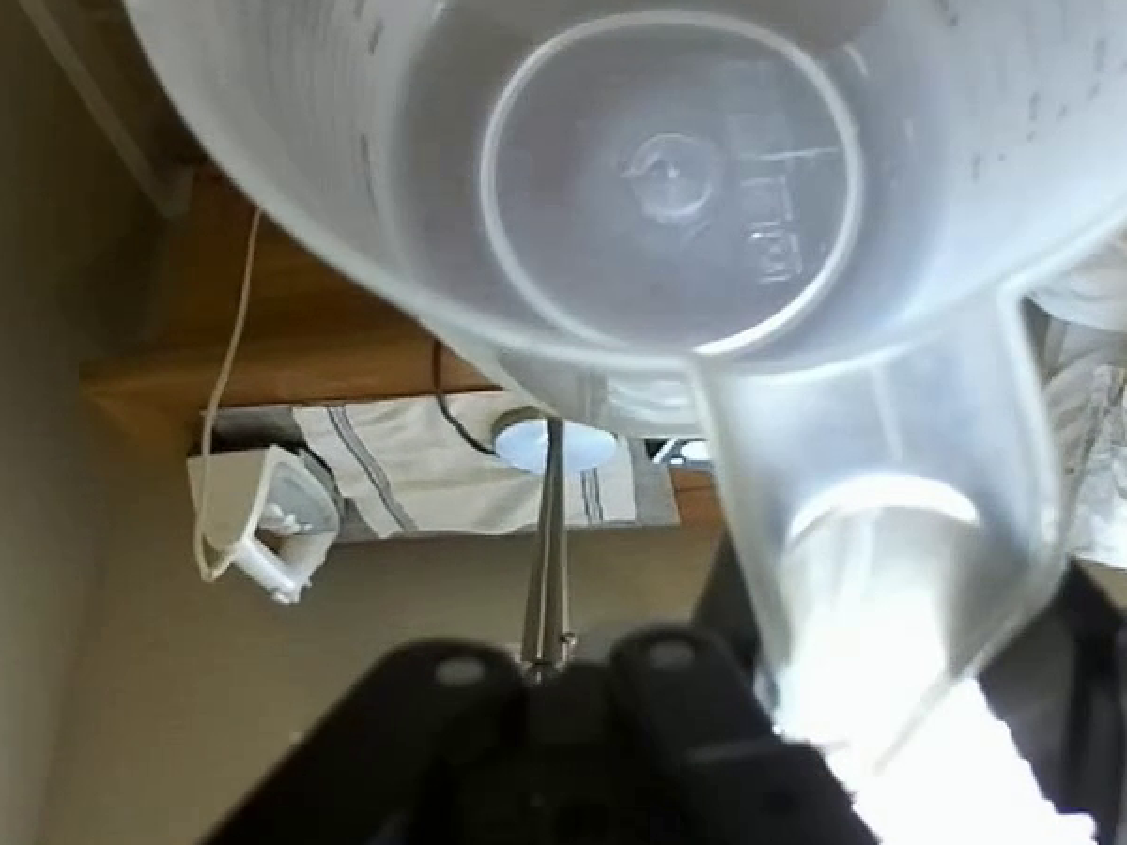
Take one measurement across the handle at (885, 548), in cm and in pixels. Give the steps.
Real size ≈ 3.4 cm
Opposite edges: (748, 581), (1059, 508)
Size in the image = √((1059 − 748)² + (581 − 508)²) = 319 px
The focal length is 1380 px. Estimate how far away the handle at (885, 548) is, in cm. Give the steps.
Distance = focal length × real size ÷ size in the image = 1380 × 3.4 ÷ 319 = 14.7 cm
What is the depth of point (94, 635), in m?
1.749
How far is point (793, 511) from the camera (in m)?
0.150
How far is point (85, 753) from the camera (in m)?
1.692
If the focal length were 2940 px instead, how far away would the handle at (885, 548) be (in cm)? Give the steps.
Distance = focal length × real size ÷ size in the image = 2940 × 3.4 ÷ 319 = 31.3 cm
